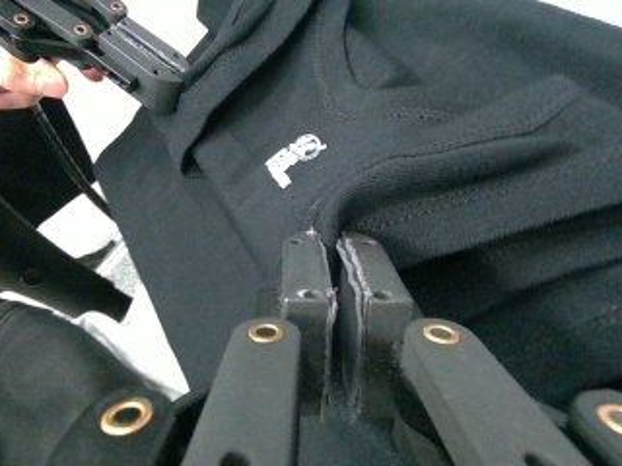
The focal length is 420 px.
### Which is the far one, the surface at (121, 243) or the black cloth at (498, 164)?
surface at (121, 243)

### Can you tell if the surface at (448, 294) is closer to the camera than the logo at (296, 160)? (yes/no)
yes

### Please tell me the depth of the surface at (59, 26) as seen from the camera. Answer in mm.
176

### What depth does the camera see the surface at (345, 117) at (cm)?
17.2

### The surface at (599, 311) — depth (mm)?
98

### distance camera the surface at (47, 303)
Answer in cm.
43.9

